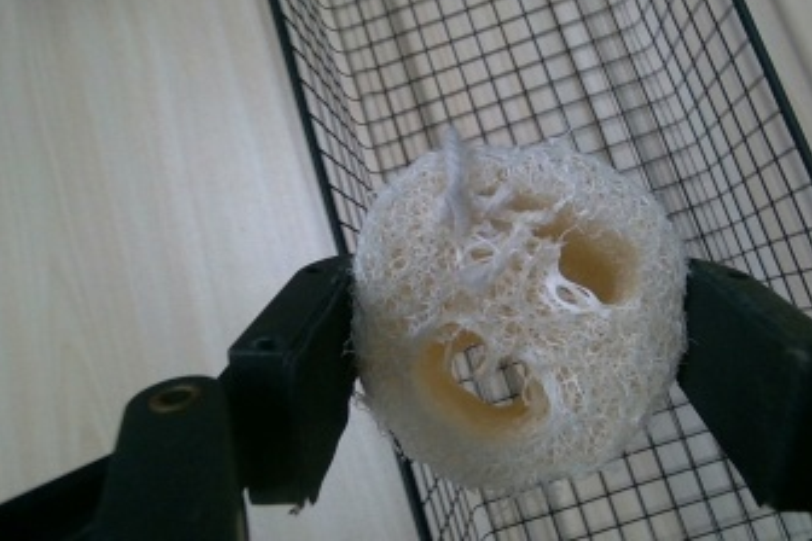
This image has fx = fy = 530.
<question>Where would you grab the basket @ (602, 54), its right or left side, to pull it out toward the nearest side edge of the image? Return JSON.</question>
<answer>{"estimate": "right"}</answer>
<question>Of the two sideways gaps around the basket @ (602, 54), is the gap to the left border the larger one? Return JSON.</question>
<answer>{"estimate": "yes"}</answer>
